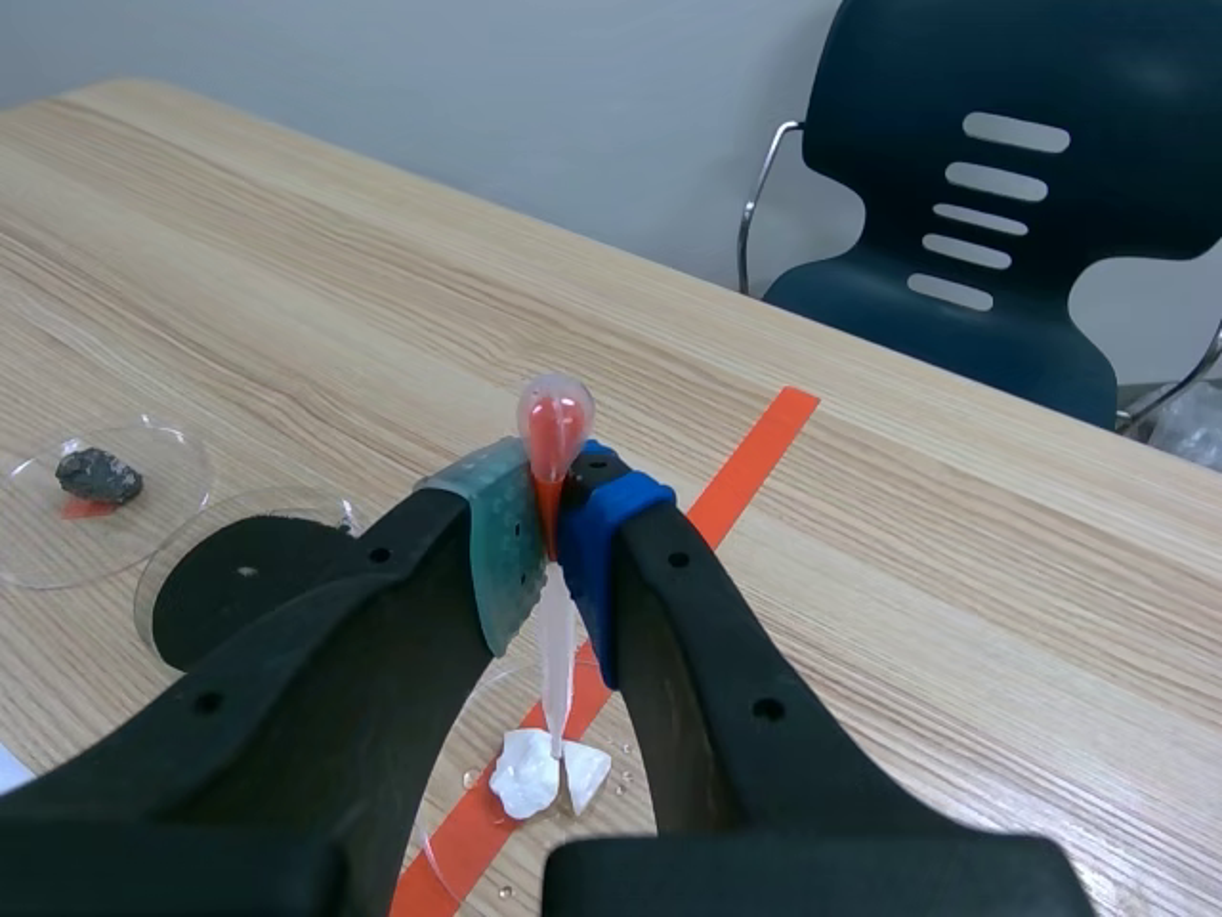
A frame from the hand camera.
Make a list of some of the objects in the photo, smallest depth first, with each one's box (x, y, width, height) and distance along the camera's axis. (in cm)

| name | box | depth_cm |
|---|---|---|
| orange tape strip | [390, 388, 429, 529] | 23.3 |
| white stone | [489, 730, 70, 90] | 23.4 |
| white stone | [563, 741, 48, 75] | 24.3 |
| clear petri dish | [409, 634, 244, 283] | 26.5 |
| black disc | [151, 516, 202, 155] | 29.8 |
| clear petri dish | [0, 416, 212, 172] | 30.5 |
| black rock | [55, 447, 88, 57] | 30.8 |
| clear petri dish | [134, 487, 227, 180] | 32.4 |
| dark blue chair | [739, 0, 483, 428] | 79.2 |

